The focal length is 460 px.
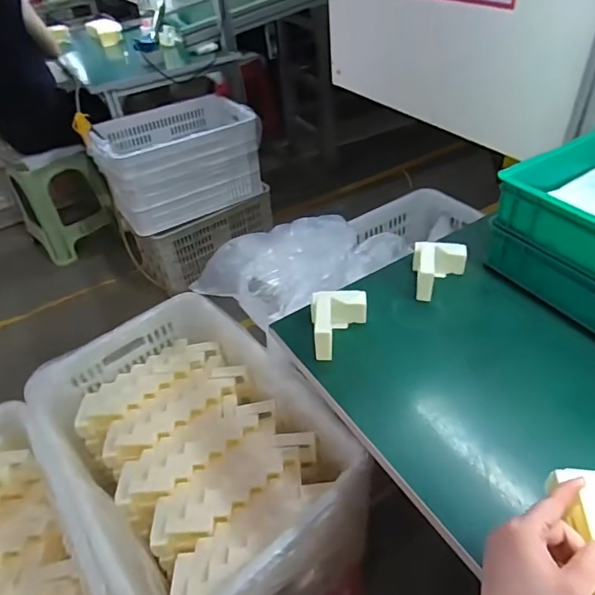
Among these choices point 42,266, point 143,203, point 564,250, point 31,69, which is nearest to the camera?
point 564,250

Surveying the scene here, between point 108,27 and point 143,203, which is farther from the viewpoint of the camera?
point 108,27

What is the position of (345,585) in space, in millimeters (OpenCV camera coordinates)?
(99, 587, 940)

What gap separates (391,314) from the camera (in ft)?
2.26

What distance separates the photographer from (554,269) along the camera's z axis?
2.040 feet

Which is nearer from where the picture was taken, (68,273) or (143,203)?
(143,203)

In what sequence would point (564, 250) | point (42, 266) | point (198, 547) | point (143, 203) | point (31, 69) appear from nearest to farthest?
point (564, 250)
point (198, 547)
point (143, 203)
point (31, 69)
point (42, 266)

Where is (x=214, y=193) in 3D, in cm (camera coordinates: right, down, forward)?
(-29.4, -36.6, 162.7)

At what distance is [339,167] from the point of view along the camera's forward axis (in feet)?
7.61

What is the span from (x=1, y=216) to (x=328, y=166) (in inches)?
65.71

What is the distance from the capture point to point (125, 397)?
0.87 meters

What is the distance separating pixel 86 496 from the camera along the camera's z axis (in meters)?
0.67

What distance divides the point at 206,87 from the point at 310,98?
2.359ft

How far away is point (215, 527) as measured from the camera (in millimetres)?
695

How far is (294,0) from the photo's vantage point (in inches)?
71.92

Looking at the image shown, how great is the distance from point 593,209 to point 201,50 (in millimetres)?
1559

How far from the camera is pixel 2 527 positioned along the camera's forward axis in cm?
72.6

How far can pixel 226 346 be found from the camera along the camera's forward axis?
0.93 m

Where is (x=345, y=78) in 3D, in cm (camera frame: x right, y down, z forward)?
(12.8, -58.8, 124.0)

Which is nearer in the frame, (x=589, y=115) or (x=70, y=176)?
(x=589, y=115)

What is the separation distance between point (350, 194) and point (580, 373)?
1850 millimetres

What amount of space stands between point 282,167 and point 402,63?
5.869 ft

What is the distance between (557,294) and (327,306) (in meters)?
0.32
